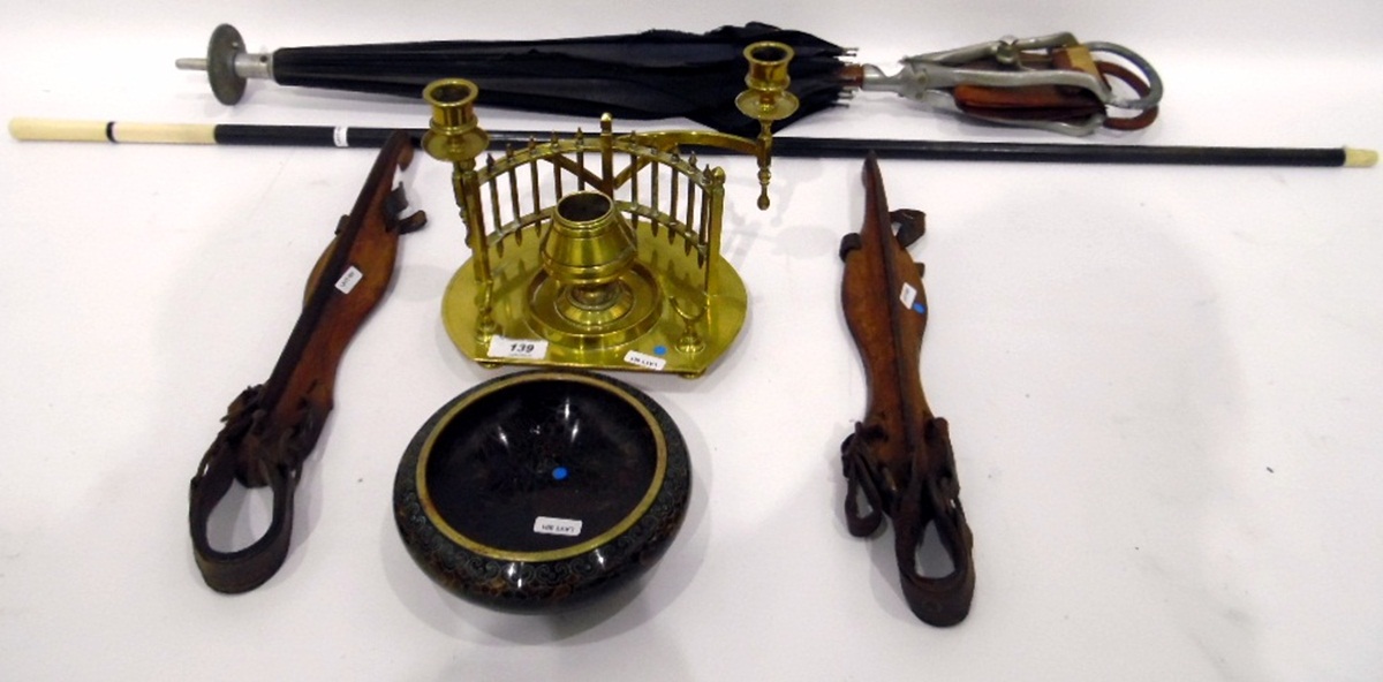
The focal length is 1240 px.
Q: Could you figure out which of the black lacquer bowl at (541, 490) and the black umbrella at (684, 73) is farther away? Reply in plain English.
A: Comparing the black umbrella at (684, 73) and the black lacquer bowl at (541, 490), the more distant object is the black umbrella.
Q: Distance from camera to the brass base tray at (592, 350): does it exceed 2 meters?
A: Nope.
